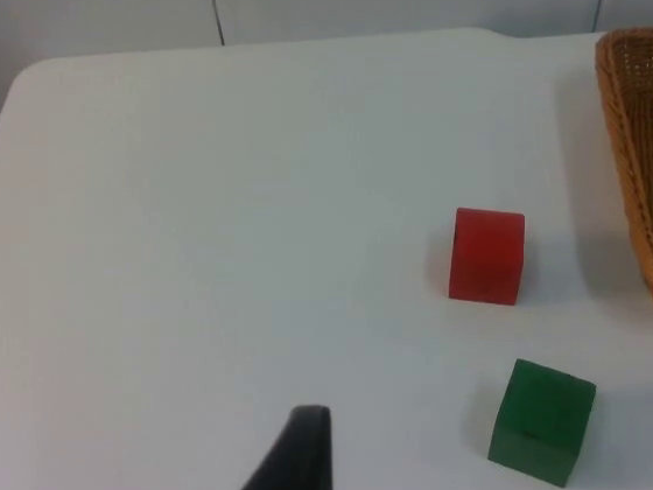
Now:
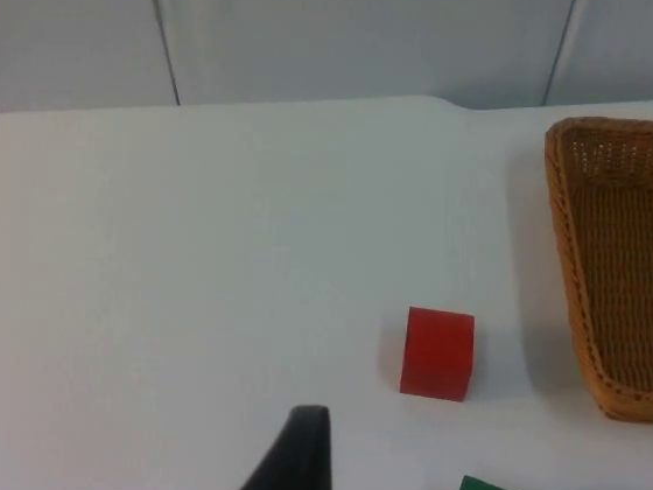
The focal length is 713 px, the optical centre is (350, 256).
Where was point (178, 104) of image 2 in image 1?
[223, 44]
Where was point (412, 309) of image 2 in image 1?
[459, 210]
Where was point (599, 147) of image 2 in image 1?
[652, 59]
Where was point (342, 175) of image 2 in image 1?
[386, 103]
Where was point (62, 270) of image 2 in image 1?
[112, 194]
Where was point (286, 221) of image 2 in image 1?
[330, 145]
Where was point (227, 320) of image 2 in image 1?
[273, 235]
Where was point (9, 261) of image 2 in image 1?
[62, 188]
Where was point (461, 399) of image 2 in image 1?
[512, 302]
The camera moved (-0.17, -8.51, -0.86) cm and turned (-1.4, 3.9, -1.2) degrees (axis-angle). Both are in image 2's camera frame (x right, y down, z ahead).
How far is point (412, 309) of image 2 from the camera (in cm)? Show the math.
Match in image 1: (459, 210)
Lens distortion: small
Corrected for the turn = (459, 210) rotated by (1.4, -3.9, 1.2) degrees = (411, 195)
Disparity in y = 195 - 309 = -114 px
Pixels from centre = 195 - 256 = -61 px
Depth = (focal length * move down - pixels from centre * move ahead) / disparity = (713 * (-8.51) - (-61) * (-0.86)) / (-114) = (-6067.63 - 52.46) / (-114) = -6120.09 / (-114) = 53.7 cm
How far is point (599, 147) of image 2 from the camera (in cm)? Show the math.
Match in image 1: (652, 59)
Lens distortion: small
Corrected for the turn = (652, 59) rotated by (1.4, -3.9, 1.2) degrees = (602, 51)
Disparity in y = 51 - 147 = -96 px
Pixels from centre = 51 - 256 = -205 px
Depth = (focal length * move down - pixels from centre * move ahead) / disparity = (713 * (-8.51) - (-205) * (-0.86)) / (-96) = (-6067.63 - 176.3) / (-96) = -6243.93 / (-96) = 65.0 cm
